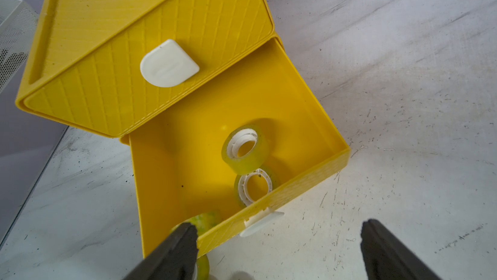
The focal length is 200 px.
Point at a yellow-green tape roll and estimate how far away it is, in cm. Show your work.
Position in the image: (247, 163)
Opposite edges: (224, 161), (265, 138)
Size in pixels = sqrt((265 - 224)^2 + (161 - 138)^2) = 47 px
True size: about 4.6 cm
Depth = focal length * true size / size in pixels = 200 * 4.6 / 47 = 19.6 cm
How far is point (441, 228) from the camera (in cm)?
22.0
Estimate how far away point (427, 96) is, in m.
0.277
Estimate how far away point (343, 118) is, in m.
0.300
